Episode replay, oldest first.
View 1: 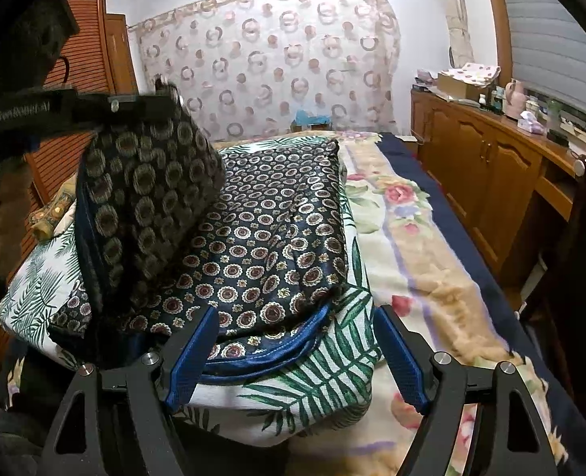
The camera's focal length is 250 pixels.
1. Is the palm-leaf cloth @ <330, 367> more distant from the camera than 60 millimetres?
yes
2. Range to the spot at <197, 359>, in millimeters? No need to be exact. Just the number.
82
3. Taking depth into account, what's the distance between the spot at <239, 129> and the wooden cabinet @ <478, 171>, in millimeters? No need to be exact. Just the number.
1911
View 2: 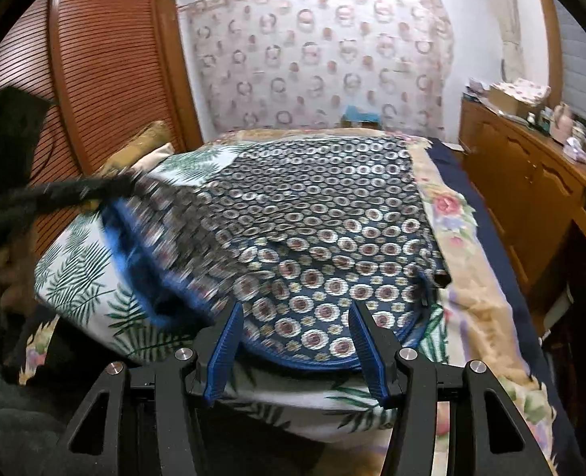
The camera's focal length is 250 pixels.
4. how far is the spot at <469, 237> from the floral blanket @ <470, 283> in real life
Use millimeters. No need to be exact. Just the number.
180
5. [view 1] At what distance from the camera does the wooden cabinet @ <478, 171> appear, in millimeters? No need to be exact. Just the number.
1015
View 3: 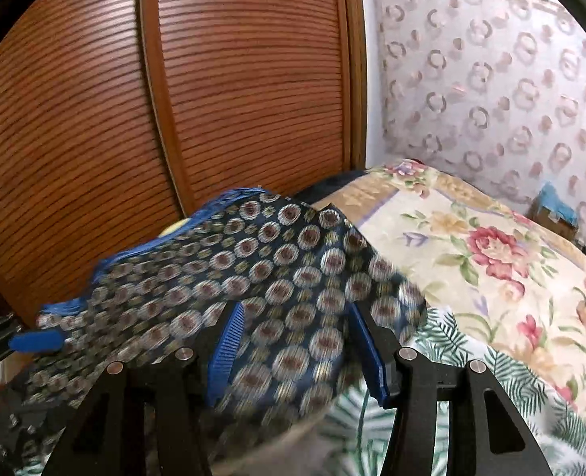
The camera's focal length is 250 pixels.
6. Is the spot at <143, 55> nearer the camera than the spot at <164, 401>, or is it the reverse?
spot at <164, 401>
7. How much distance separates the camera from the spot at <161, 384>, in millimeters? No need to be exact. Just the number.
57
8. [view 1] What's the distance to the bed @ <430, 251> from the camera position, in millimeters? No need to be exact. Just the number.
539
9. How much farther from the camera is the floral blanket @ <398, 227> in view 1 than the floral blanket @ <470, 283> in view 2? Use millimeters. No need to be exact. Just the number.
174
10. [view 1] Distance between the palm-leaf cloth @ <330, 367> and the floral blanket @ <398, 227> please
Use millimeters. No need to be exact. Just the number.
568
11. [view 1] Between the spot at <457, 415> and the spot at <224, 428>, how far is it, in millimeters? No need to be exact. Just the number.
144
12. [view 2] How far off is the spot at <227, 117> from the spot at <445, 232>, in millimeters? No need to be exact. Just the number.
2230
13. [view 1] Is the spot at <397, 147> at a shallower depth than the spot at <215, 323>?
no
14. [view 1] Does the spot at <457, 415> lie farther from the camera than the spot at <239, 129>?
no
